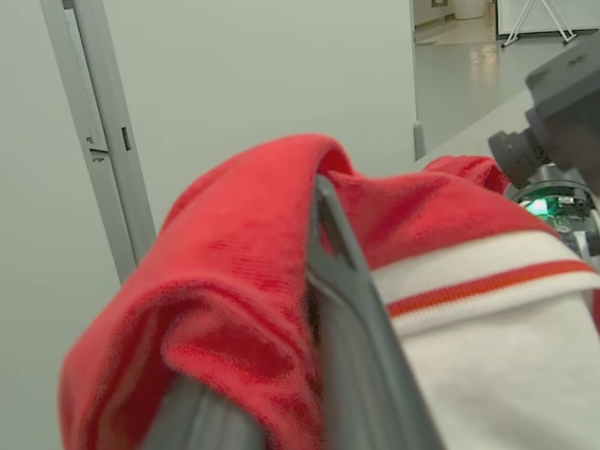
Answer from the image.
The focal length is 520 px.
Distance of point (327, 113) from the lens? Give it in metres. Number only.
1.121

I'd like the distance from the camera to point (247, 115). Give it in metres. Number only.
0.921

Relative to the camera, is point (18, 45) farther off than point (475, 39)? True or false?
false

